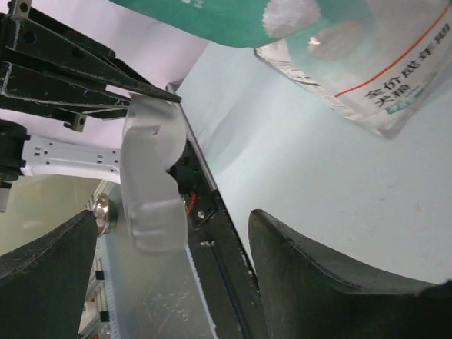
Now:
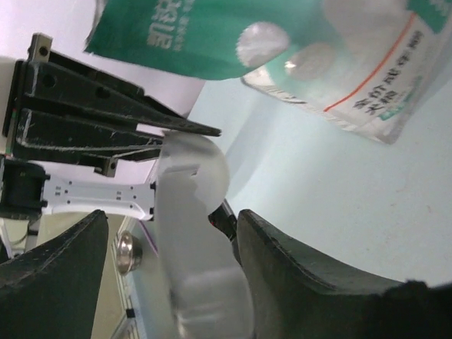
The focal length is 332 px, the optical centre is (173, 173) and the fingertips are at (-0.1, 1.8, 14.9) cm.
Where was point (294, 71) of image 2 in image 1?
[316, 49]
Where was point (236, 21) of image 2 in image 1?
out of view
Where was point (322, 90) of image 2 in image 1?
[339, 74]
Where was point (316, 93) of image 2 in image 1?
[332, 76]
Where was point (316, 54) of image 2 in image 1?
[343, 34]
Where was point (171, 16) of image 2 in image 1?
out of view
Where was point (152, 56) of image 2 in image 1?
[169, 10]
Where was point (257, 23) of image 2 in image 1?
out of view
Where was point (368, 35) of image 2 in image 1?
[400, 21]
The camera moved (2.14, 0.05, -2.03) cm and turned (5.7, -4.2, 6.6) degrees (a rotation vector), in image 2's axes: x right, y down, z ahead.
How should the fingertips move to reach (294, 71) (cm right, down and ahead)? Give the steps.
In image 1: (316, 49)
Lens distortion: small
With the camera's turn undone = (316, 49) rotated by (-5.7, 4.2, -6.6) degrees = (327, 65)
Disparity in x = 327 − 294 = 33 px
Pixels from centre = 327 − 173 = 154 px
Depth = (focal length × move right − pixels from centre × move ahead) ÷ disparity = (332 × 2.14 − 154 × (-2.03)) ÷ 33 = (710.48 − (-312.62)) ÷ 33 = 1023.1 ÷ 33 = 31.0 cm
Right of the camera = (x − centre x) × depth ÷ focal length = (294 − 173) × 31.0 ÷ 332 = 11.3 cm
Down from the camera = (y − centre y) × depth ÷ focal length = (71 − 173) × 31.0 ÷ 332 = -9.5 cm
From the fingertips = (right, down, depth) − fingertips = (11.3, -9.5, 31.0) − (-0.1, 1.8, 14.9) = (11.4, -11.3, 16.1) cm
Would the fingertips close on that exact spot? no
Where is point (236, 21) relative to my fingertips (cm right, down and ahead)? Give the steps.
In image 1: out of view, so can't triangulate
Depth ≈ 27.3 cm
Right of the camera = (x − centre x) × depth ÷ focal length = (236 − 173) × 27.3 ÷ 332 = 5.2 cm
Down from the camera = (y − centre y) × depth ÷ focal length = (21 − 173) × 27.3 ÷ 332 = -12.5 cm
From the fingertips = (right, down, depth) − fingertips = (5.2, -12.5, 27.3) − (-0.1, 1.8, 14.9) = (5.3, -14.3, 12.4) cm
Would the fingertips close on that exact spot? no
